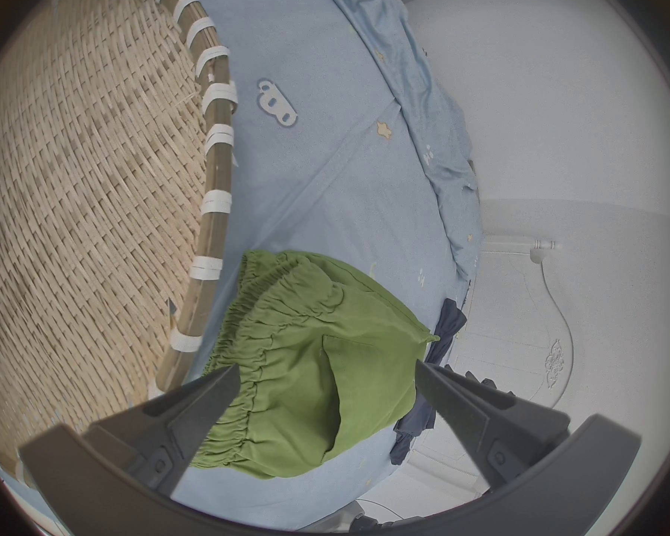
The camera sees point (483, 346) at a depth of 80.4 centimetres.
The depth offset of point (500, 319) relative to point (244, 262) is 68.5 centimetres.
Weighing point (272, 134) against point (407, 139) for camera distance, the nearer is point (272, 134).
From point (244, 262) to point (442, 219) it is 55.6 centimetres.
